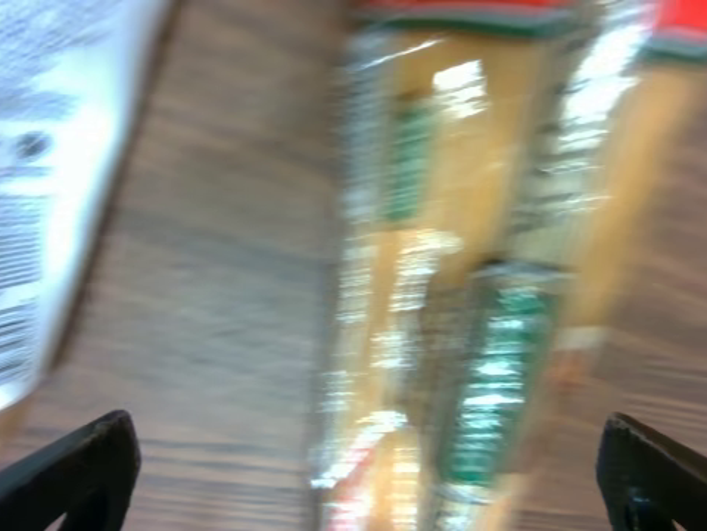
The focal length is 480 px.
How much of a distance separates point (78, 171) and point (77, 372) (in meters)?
0.094

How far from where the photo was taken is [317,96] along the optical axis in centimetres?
14.0

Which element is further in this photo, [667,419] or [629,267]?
[667,419]

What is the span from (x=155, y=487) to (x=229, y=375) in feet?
0.245

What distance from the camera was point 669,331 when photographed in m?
0.175

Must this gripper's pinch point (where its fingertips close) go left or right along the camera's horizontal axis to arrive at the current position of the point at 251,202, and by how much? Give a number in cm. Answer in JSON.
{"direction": "left", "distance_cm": 3.5}

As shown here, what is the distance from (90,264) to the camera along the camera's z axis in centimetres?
16.4

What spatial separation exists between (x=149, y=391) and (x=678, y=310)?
20.3 centimetres

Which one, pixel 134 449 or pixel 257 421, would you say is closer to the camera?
pixel 134 449

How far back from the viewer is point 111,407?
193mm

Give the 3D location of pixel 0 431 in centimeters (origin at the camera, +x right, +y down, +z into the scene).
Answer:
(-11.0, 5.2, 15.0)

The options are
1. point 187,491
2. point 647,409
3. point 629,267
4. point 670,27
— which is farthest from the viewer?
point 187,491

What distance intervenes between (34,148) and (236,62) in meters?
0.056

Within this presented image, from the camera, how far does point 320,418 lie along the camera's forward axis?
0.195 m

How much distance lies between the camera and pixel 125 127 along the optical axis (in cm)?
14.3

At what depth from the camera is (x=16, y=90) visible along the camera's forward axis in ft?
0.347

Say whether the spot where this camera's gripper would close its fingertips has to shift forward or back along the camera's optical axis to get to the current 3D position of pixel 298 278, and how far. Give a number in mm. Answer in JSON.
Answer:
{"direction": "forward", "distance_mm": 71}

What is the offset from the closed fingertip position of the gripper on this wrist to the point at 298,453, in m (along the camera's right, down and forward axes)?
(-0.026, 0.046, 0.109)

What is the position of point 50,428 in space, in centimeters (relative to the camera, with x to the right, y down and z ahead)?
(-12.4, 6.7, 19.8)

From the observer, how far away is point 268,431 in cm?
19.8

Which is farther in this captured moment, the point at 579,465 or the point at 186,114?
the point at 579,465

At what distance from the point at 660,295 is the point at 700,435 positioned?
78 millimetres

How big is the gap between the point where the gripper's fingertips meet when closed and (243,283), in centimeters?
8.8

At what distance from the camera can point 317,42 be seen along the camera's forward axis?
13.3 cm

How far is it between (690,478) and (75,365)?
0.193 metres

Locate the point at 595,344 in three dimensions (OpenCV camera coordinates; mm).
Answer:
(92, 30, 178)

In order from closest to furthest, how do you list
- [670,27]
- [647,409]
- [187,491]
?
1. [670,27]
2. [647,409]
3. [187,491]
